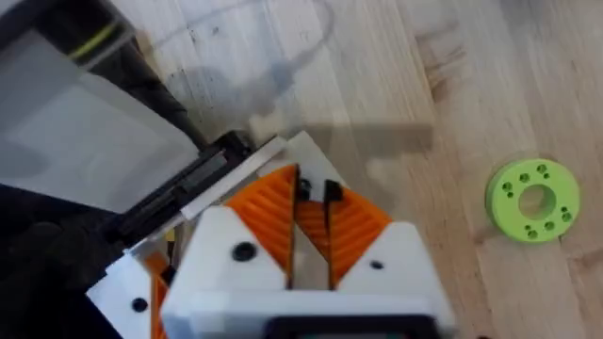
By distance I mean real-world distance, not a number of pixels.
Prompt: How far is the spot at (545, 78) to the spot at (406, 58)? Use a full sentence.
Response: The 3D distance between the spot at (545, 78) and the spot at (406, 58) comes to 14.6cm.

Prompt: Estimate depth: the spot at (545, 78). Tell me briefly.
Response: The spot at (545, 78) appears at a camera distance of 35.9cm.

Prompt: Tell me the distance from the viewpoint to the spot at (546, 201). Use a full sentence.
Response: Along the camera's viewing axis, the spot at (546, 201) is 36.2cm out.

Prompt: Please compute the straight-line distance between the spot at (52, 158) and the spot at (257, 112). Use a full sentence.
Response: From the spot at (52, 158) to the spot at (257, 112) it is 24.2cm.

Prompt: What is the distance between the camera and the spot at (52, 158)? Use a full sentence.
Response: The distance from the camera to the spot at (52, 158) is 14.7cm.

Prompt: how far away is the spot at (406, 58) from the camera in this shot
Use a full sentence.
Response: The camera sees the spot at (406, 58) at a depth of 36.3cm.

Prompt: Can you tell me whether the spot at (278, 105) or the spot at (235, 211) is closer to the camera? Use a full sentence.
Response: In the comparison between the spot at (278, 105) and the spot at (235, 211), the closer to the camera is the spot at (235, 211).

